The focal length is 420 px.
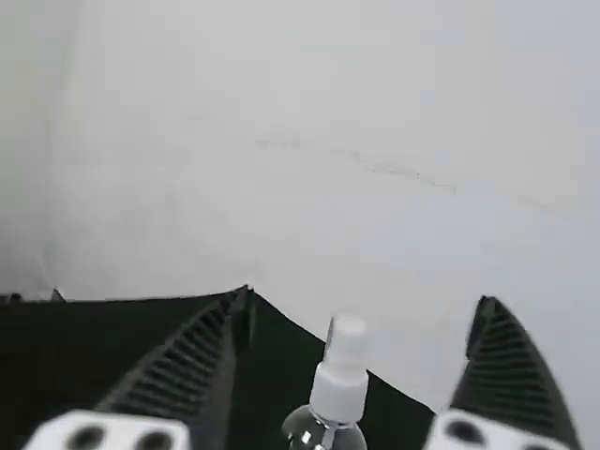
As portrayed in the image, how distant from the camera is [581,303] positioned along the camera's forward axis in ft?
1.28

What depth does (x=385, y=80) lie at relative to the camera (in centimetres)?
46.6

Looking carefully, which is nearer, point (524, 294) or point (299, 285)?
point (524, 294)

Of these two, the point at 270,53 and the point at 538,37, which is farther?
the point at 270,53

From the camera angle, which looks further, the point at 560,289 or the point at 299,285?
the point at 299,285

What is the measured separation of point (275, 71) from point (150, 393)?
0.49m

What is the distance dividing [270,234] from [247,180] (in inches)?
3.09

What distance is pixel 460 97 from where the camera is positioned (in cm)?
43.3

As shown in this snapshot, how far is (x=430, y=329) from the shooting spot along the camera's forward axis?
0.46 meters

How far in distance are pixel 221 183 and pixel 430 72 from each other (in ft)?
0.98

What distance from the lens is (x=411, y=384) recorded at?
1.548 feet

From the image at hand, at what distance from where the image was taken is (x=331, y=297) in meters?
0.52

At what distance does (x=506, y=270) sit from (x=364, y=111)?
22.4 centimetres

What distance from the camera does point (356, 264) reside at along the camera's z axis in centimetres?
50.2

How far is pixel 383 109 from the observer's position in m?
0.47

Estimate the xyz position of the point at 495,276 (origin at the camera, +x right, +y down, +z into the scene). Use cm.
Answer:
(20.0, 5.7, 42.4)

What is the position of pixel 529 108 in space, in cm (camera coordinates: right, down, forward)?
(22.3, -10.5, 40.5)

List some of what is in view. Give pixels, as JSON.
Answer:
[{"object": "clear bottle", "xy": [328, 427]}]
